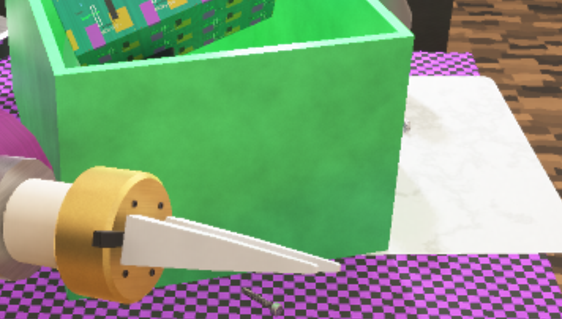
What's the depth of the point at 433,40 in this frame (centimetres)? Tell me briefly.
162.6 cm.
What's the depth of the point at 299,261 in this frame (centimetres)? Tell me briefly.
63.0 cm.
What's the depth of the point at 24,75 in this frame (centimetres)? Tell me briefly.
108.7 cm.
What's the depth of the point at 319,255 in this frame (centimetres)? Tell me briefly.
101.1 cm.
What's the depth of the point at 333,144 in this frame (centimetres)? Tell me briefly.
95.1 cm.
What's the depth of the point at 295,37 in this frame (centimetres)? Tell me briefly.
117.4 cm.
